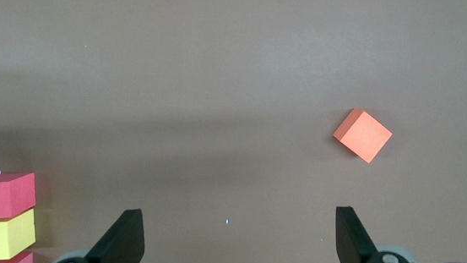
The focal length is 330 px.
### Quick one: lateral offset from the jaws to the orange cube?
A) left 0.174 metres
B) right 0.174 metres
B

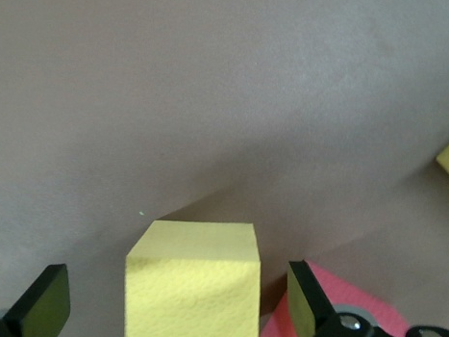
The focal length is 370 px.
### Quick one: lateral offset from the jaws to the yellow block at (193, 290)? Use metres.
right 0.006 metres

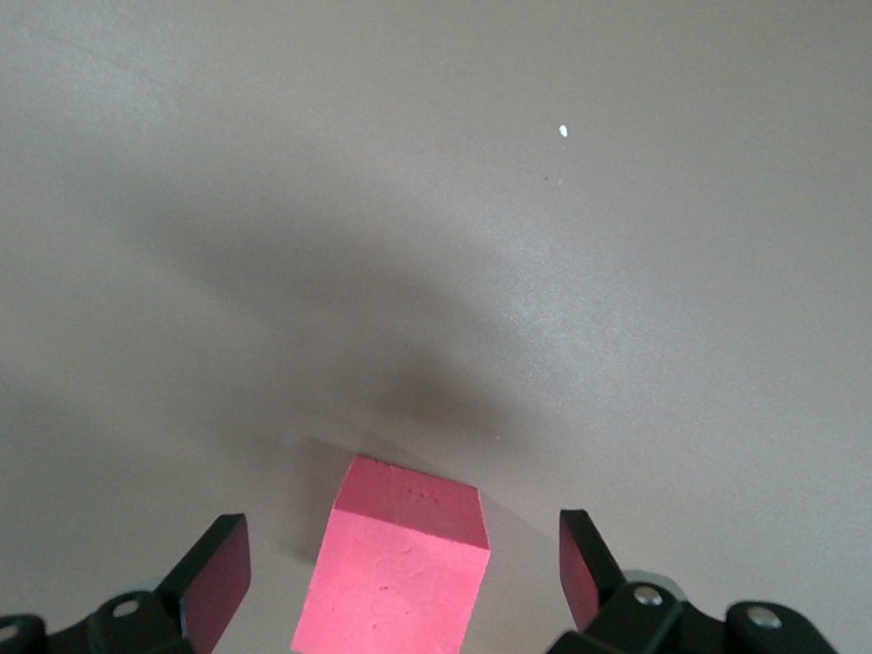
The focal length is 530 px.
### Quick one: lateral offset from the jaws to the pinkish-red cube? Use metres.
left 0.005 metres

